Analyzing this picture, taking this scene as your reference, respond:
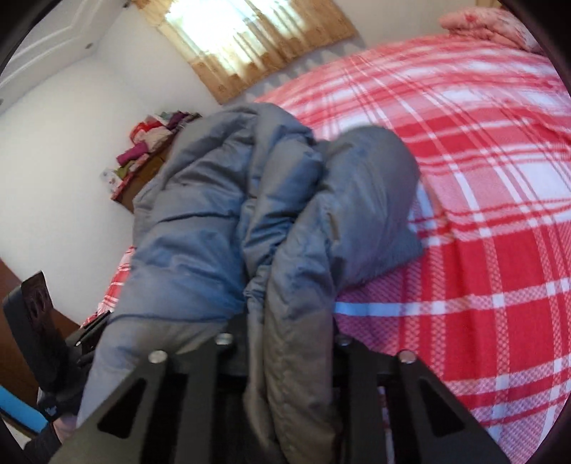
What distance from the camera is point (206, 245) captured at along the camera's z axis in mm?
116

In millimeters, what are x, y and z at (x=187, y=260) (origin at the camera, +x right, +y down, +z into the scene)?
(-50, 9, 113)

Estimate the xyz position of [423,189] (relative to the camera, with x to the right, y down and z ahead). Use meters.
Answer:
(0.103, -0.039, 0.128)

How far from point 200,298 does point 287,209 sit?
0.063 m

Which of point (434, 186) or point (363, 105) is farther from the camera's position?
point (363, 105)

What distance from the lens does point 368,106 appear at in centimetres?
25.5

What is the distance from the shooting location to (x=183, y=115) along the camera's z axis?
1.860 metres

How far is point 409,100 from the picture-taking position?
207 millimetres

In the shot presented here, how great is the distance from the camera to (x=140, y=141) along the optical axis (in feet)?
5.709

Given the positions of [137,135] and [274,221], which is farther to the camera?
[137,135]

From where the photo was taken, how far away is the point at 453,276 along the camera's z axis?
0.281ft

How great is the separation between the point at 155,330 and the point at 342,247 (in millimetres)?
98

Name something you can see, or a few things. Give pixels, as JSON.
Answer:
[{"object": "red plaid bed", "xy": [482, 178]}]

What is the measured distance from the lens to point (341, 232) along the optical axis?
0.285 feet

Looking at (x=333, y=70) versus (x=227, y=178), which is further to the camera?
(x=333, y=70)

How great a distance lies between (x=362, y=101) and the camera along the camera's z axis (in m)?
0.280

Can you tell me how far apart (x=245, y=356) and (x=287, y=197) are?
73 mm

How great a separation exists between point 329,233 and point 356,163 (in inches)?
1.69
